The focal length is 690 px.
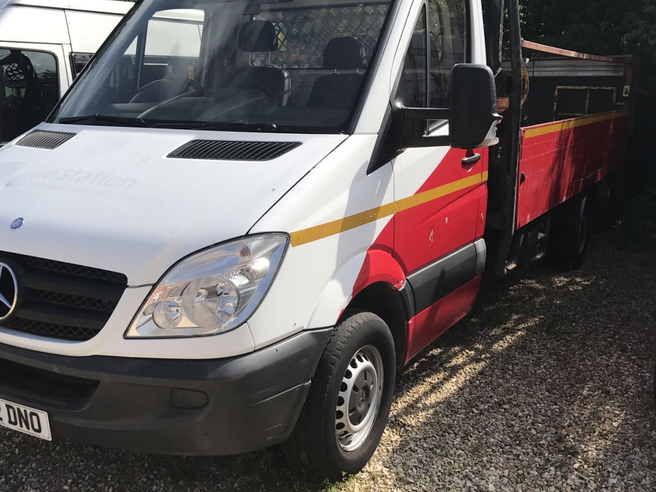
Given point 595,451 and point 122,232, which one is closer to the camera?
point 122,232

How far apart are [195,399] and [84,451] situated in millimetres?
1274

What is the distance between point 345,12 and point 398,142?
72 centimetres

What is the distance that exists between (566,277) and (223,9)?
14.1 feet

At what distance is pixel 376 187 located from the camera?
3.00 meters

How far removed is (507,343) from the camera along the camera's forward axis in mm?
4920

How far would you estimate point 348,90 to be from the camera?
3039 mm

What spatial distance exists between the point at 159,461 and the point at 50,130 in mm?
1723

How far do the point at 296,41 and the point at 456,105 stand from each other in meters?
0.88

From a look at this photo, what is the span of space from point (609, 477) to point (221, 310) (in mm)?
2108

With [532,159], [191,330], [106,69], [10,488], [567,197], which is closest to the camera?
[191,330]

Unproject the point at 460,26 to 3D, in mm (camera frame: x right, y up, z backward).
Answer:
(712, 1178, -3728)

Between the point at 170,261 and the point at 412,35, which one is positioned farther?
the point at 412,35

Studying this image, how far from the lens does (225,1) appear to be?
3.60 metres

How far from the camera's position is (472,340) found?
4.94 metres

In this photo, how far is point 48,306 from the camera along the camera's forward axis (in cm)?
254

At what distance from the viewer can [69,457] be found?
329cm

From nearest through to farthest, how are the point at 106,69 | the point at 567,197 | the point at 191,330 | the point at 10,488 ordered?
the point at 191,330 < the point at 10,488 < the point at 106,69 < the point at 567,197

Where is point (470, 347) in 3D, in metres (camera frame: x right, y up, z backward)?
(0.98, -0.70, -4.81)

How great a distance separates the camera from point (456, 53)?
3708 millimetres

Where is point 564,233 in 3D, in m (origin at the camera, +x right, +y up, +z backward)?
(2.19, 0.11, -6.44)

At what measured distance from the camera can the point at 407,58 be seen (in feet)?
10.6

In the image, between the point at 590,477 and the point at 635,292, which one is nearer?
the point at 590,477
